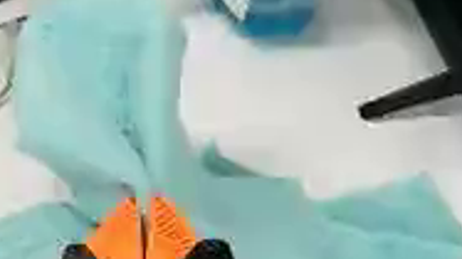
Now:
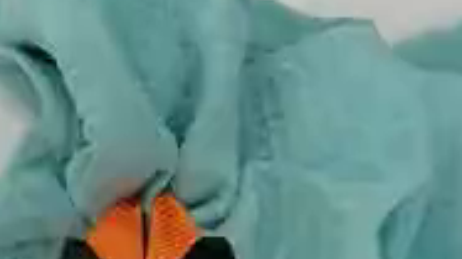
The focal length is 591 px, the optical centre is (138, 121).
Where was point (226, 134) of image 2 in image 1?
hidden
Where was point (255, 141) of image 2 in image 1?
out of view
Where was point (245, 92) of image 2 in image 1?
hidden
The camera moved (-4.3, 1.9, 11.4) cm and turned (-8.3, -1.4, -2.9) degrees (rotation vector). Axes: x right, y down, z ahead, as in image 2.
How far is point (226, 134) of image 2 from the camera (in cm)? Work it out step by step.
In image 1: hidden, so can't triangulate
Depth: about 18.4 cm
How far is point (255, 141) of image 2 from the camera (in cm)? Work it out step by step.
In image 1: out of view, so can't triangulate
Depth: about 19.8 cm
